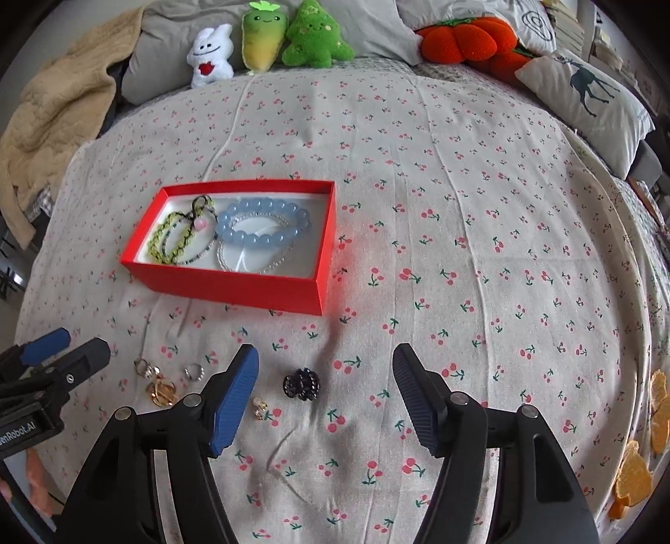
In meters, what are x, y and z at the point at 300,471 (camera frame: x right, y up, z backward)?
(-0.019, -0.126, -0.138)

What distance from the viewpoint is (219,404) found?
0.071 m

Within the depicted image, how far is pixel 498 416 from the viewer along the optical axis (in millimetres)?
64

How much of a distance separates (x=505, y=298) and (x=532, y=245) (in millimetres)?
85

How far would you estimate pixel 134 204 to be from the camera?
27.9 cm

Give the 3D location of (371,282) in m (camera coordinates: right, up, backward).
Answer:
(0.035, 0.000, -0.206)

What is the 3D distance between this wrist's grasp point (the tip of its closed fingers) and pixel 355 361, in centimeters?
5.4

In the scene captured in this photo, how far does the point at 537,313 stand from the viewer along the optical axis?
0.577 feet

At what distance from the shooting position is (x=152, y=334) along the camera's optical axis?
7.64 inches

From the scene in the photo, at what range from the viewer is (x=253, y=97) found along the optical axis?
33.5 centimetres

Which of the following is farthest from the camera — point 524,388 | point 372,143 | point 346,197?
point 372,143

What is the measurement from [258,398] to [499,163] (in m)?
0.396

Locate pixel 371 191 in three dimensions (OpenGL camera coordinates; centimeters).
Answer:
(4.4, 9.5, -25.1)

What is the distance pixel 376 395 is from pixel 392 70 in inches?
24.64

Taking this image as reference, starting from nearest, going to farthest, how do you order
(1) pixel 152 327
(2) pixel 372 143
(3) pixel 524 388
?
1. (3) pixel 524 388
2. (1) pixel 152 327
3. (2) pixel 372 143

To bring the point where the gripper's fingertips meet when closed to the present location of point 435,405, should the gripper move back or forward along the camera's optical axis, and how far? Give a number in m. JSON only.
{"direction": "back", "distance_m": 0.059}

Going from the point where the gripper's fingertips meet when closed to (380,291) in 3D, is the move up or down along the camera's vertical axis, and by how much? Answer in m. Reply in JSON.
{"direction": "up", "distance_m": 0.030}

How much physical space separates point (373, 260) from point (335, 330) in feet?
0.228

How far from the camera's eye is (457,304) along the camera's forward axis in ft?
0.619

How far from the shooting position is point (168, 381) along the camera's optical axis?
17.6 centimetres

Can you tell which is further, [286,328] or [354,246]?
[354,246]

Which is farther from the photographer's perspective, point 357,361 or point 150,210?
point 150,210

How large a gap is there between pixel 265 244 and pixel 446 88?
0.437 m

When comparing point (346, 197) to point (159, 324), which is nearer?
point (159, 324)

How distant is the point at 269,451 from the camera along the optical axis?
5.84 inches

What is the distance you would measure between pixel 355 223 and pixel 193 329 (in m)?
0.176

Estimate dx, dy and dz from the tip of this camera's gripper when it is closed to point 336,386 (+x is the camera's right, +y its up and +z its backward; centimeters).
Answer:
(0.4, -3.5, -4.0)
